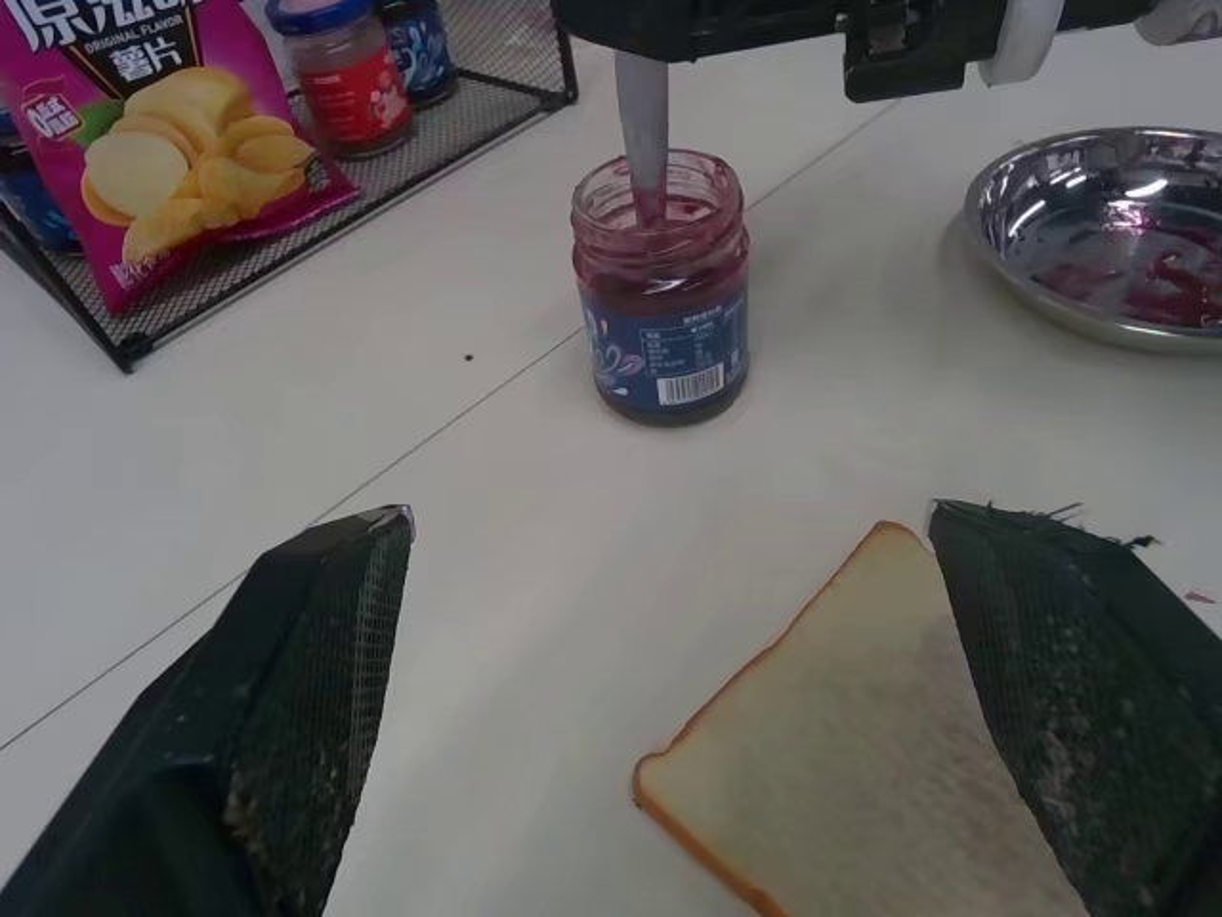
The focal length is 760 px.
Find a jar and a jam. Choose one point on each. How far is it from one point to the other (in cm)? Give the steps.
Jar: pixel (663, 287), depth ≈ 22.7 cm
Jam: pixel (659, 228), depth ≈ 22.5 cm
Difference in the image plane ≈ 1.7 cm
Depth difference = 22.7 − 22.5 = 0.2 cm
Straight-line distance = √(difference in the image plane² + depth difference²) = √(1.7² + 0.2²) = 1.7 cm
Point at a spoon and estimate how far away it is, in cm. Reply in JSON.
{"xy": [644, 130], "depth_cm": 22.8}
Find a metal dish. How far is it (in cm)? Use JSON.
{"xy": [1108, 230], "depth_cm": 30.7}
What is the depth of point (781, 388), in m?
0.281
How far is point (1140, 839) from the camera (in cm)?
6.4
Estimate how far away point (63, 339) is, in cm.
36.6
